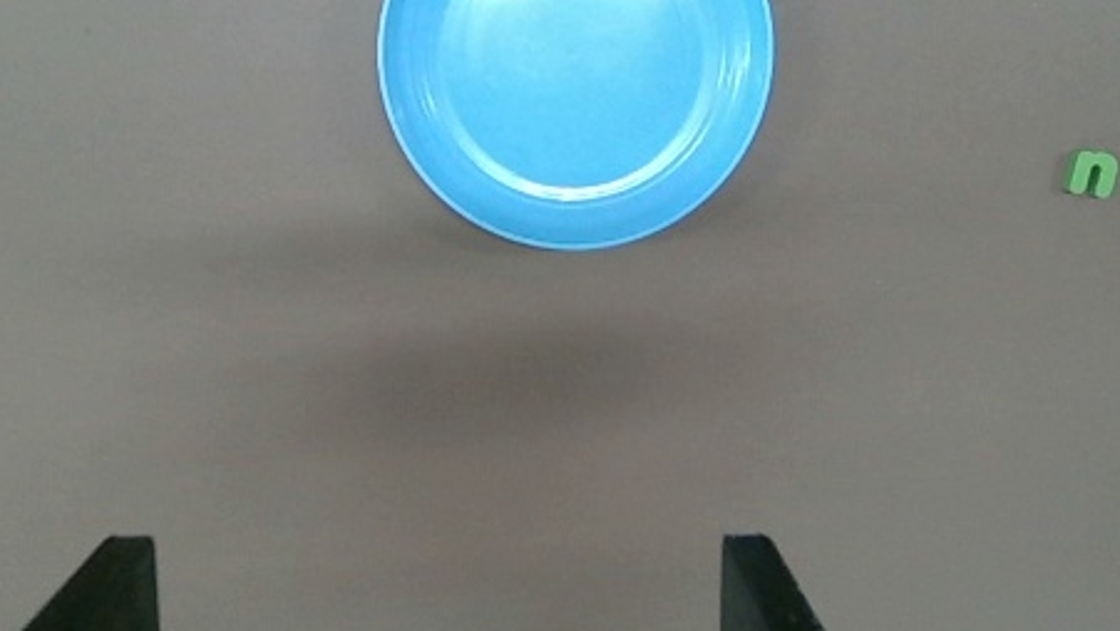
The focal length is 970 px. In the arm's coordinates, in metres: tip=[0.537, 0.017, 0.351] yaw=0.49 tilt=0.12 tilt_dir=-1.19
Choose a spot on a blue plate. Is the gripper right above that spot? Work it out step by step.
Blue plate: at (579, 43)
Where the gripper would land: (490, 175)
Gap right in the image: about 0.047 m
Gap up in the image: about 0.067 m
Image right, in the arm's axes = (cos(yaw), sin(yaw)) = (cos(0.49), sin(0.49)) = (0.882, 0.471)
Image up, in the arm's axes = (-sin(yaw), cos(yaw)) = (-0.471, 0.882)
Move = gap right * image right + gap up * image up = 0.047 * (0.882, 0.471) + 0.067 * (-0.471, 0.882) = (0.010, 0.081) m
Goal = tip + move = (0.537, 0.017) + (0.010, 0.081) = (0.547, 0.098) m
Distance to move = sqrt(0.010^2 + 0.081^2) = 0.082 m
Lined up (within 0.02 m)? 0.082 >= 0.02, so no
